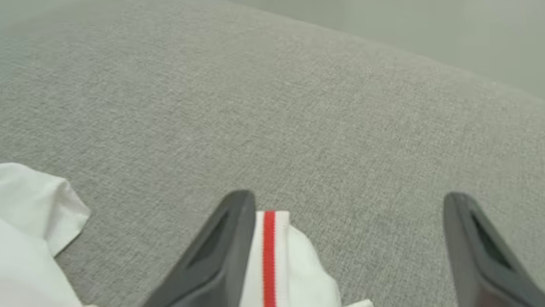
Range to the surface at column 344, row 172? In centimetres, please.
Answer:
about 26.1 centimetres
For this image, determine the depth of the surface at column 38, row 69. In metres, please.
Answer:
about 0.327 metres
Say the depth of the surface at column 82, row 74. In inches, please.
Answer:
about 12.8 inches
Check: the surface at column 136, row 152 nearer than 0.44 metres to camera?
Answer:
yes
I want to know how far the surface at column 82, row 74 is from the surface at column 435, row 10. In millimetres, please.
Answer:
about 1474 millimetres
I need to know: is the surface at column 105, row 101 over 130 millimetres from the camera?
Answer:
yes
